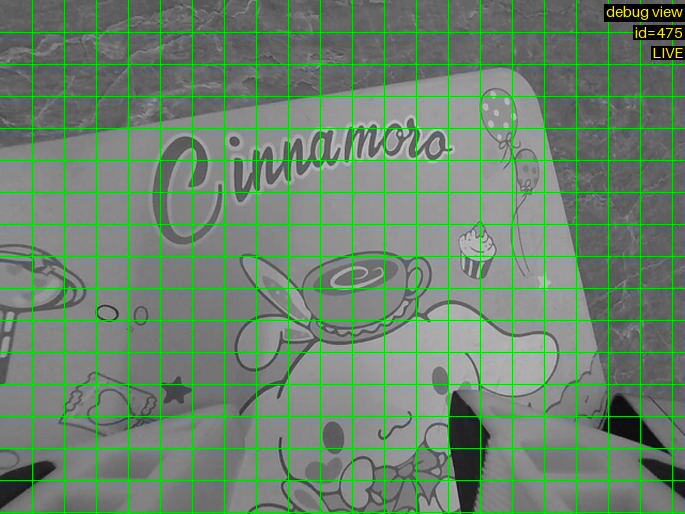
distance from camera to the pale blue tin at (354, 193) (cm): 11.4
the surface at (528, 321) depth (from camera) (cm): 13.3
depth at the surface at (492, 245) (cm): 12.7
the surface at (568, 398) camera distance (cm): 14.0
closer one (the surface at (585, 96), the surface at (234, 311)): surface at (234, 311)
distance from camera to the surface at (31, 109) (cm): 14.2
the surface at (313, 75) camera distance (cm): 18.7
